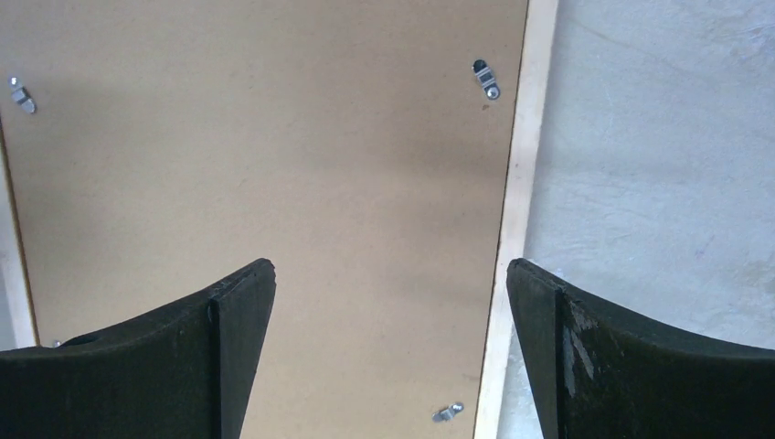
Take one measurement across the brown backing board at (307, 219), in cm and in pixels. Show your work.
Physical span ~ 32.3 cm
Edge pixels: (19, 219), (500, 219)
Apparent span = 500 - 19 = 481 px
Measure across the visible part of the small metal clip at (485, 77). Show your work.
Physical span ~ 2.4 cm
Edge pixels: (477, 60), (496, 98)
Apparent span = sqrt((496 - 477)**2 + (98 - 60)**2) = 42 px
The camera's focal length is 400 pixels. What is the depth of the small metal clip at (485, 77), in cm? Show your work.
Depth = focal length * physical span / apparent span = 400 * 2.4 / 42 = 22.9 cm
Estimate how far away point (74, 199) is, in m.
0.258
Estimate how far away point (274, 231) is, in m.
0.260
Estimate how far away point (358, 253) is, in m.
0.261
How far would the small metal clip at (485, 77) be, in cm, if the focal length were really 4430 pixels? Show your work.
Depth = focal length * physical span / apparent span = 4430 * 2.4 / 42 = 253.1 cm
